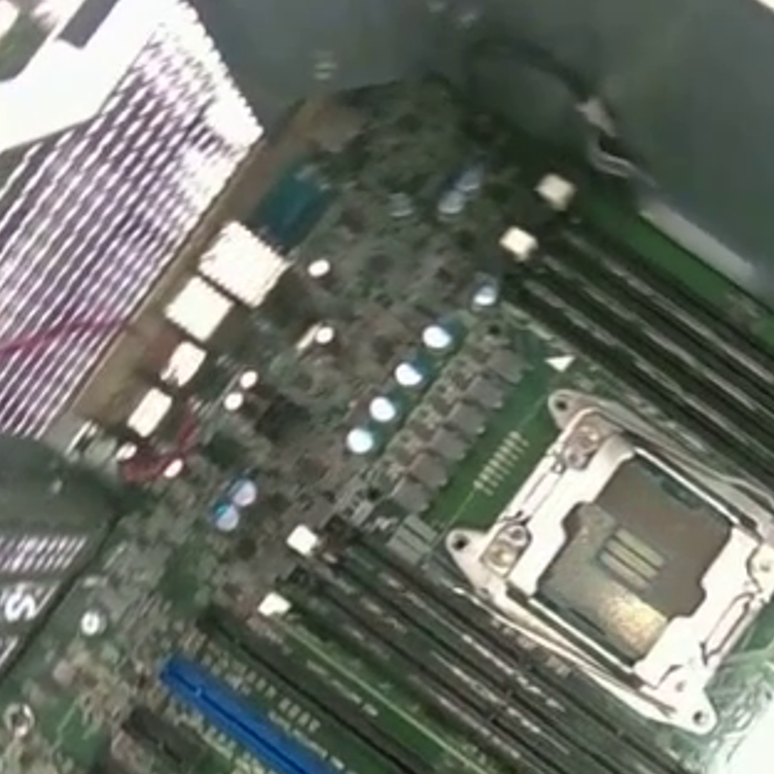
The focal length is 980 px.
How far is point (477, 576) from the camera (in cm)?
31.5
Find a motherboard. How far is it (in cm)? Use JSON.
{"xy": [514, 544], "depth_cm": 31.2}
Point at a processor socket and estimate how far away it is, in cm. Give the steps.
Pixel: (631, 559)
Edges: (529, 480), (742, 634)
Span in the image = √((742 - 529)² + (634 - 480)²) = 263 px
Actual span ≈ 8.3 cm
Distance from the camera = focal length × actual span / span in the image = 980 × 8.3 / 263 = 30.9 cm
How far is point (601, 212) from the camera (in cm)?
31.9
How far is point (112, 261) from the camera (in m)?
0.258
